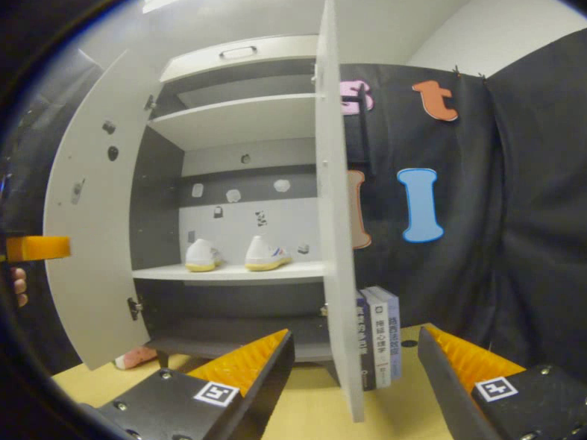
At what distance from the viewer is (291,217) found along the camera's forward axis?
748 mm

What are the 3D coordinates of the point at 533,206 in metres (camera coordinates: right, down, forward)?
(0.904, -0.084, 0.568)

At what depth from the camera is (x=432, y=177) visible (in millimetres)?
795

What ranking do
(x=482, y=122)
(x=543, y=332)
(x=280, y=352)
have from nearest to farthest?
(x=280, y=352)
(x=543, y=332)
(x=482, y=122)

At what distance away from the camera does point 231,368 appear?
0.09 metres

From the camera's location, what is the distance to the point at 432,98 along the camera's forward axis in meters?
0.84

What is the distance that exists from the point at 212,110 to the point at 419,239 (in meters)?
0.84

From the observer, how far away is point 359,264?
0.81 meters

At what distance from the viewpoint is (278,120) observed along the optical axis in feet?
2.13

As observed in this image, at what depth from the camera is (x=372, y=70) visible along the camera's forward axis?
91.6 cm

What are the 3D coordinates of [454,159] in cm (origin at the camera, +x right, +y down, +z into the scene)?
(64.5, -30.1, 79.5)

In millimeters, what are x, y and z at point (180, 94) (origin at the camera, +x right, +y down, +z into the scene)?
(-422, -482, 649)

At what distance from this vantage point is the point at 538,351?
41.0 cm

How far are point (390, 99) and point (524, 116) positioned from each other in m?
0.64

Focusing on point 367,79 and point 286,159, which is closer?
point 286,159

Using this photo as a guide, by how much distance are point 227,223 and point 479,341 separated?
1.21 meters

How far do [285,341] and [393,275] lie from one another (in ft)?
2.50

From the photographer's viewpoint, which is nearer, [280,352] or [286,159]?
[280,352]

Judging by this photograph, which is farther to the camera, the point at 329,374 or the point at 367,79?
the point at 367,79

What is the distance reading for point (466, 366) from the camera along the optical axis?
6.7 centimetres

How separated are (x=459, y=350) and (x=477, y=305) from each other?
1022 millimetres

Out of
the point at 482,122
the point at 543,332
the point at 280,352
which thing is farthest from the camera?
the point at 482,122

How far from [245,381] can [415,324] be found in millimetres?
913
